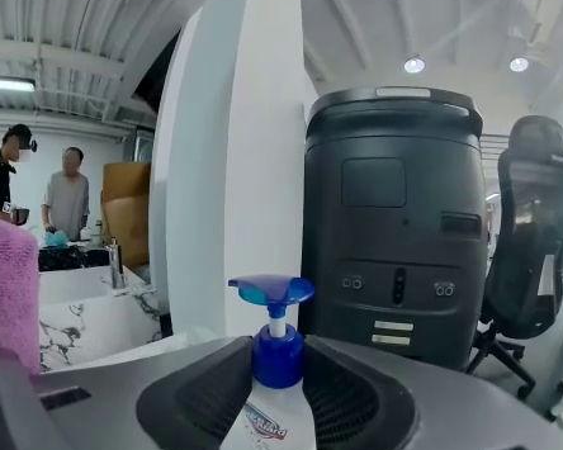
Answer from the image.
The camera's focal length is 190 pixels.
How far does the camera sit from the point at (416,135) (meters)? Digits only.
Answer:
0.397
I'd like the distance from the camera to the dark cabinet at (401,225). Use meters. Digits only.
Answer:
0.409
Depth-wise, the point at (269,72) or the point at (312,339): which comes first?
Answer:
point at (312,339)
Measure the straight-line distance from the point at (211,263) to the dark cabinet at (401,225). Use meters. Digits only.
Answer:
0.413
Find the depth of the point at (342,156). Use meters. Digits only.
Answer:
0.468
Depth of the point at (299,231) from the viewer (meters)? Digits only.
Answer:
0.452
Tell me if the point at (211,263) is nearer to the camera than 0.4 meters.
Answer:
Yes.
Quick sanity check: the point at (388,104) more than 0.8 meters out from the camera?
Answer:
No.
